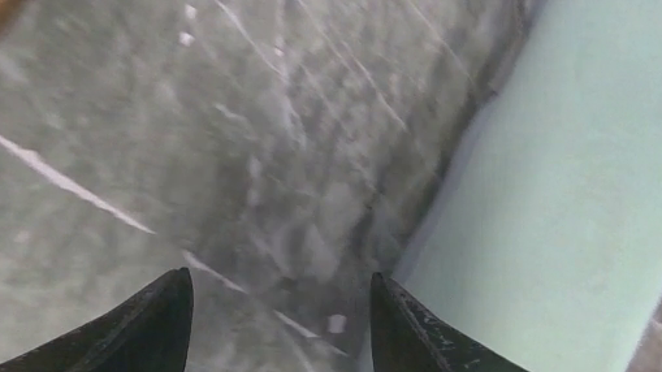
**How far are the fingers' ends from the case seen at 585,164? Roughly is fine.**
4 inches

